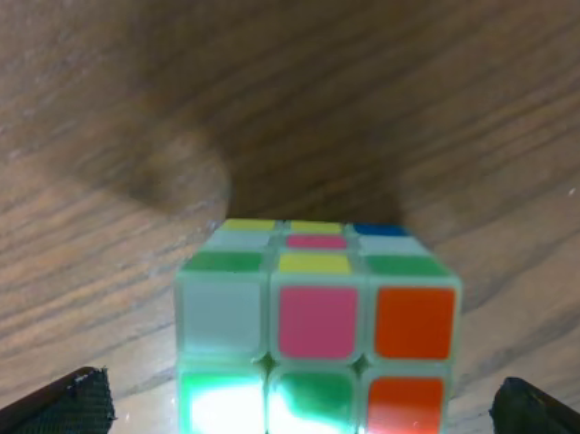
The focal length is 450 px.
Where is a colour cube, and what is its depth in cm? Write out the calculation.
Position in the image: (319, 302)
Edges: (179, 356), (452, 356)
Size in the image = 452 - 179 = 273 px
Real size ≈ 5.4 cm
Depth = focal length × real size / size in the image = 450 × 5.4 / 273 = 8.9 cm
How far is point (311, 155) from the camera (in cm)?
13.5
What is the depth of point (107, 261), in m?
0.144
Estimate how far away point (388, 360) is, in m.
0.088
